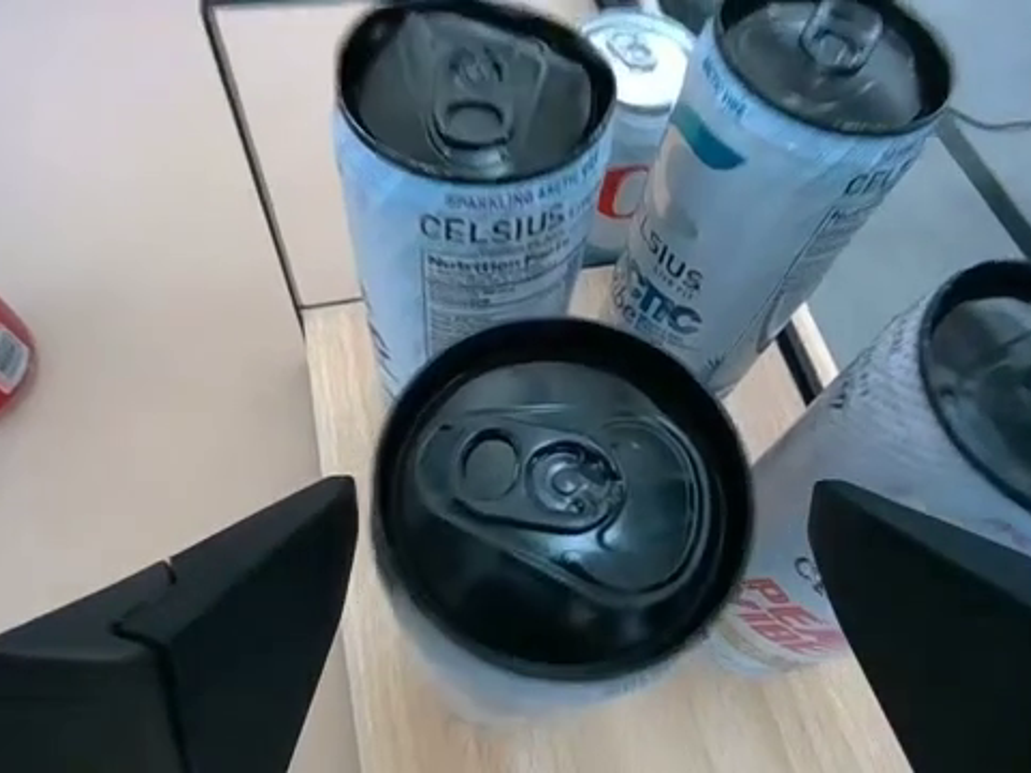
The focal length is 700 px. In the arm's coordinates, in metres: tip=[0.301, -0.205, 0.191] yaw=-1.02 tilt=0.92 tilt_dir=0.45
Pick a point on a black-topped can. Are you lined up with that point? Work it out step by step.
Black-topped can: pixel (561, 516)
Going straight down, the gripper lands at: (587, 508)
Offset right in the image ≈ -0.006 m
Offset up in the image ≈ -0.006 m
Image right, in the arm's axes = (cos(yaw), sin(yaw)) = (cos(-1.02), sin(-1.02)) = (0.523, -0.852)
Image up, in the arm's axes = (-sin(yaw), cos(yaw)) = (0.852, 0.523)
Move = offset right × image right + offset up × image up = -0.006 × (0.523, -0.852) + (-0.006) × (0.852, 0.523) = (-0.008, 0.002) m
New position = tip + move = (0.301, -0.205) + (-0.008, 0.002) = (0.293, -0.203) m
Distance to move = √((-0.008)² + 0.002²) = 0.008 m
Lined up (within 0.02 m)? 0.008 < 0.02, so yes
